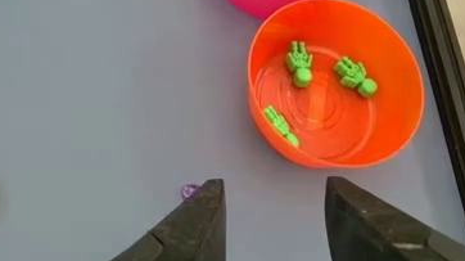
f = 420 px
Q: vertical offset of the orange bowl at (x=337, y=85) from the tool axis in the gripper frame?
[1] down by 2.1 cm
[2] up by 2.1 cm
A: [1] down by 2.1 cm
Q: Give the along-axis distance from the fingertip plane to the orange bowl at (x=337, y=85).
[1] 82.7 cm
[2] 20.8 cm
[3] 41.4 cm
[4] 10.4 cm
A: [2] 20.8 cm
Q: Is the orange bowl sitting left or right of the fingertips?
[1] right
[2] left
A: [1] right
